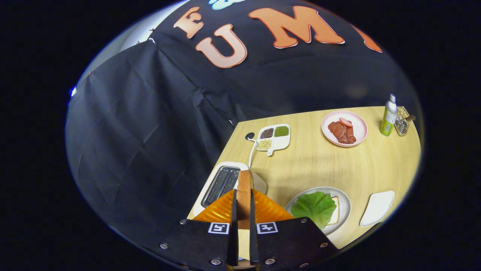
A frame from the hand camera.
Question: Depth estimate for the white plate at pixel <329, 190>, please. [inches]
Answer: 10.3 in

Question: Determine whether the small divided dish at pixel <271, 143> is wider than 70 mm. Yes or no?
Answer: yes

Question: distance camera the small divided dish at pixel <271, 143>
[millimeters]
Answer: 539 mm

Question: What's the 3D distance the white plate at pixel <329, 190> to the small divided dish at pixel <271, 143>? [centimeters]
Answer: 33.8 cm

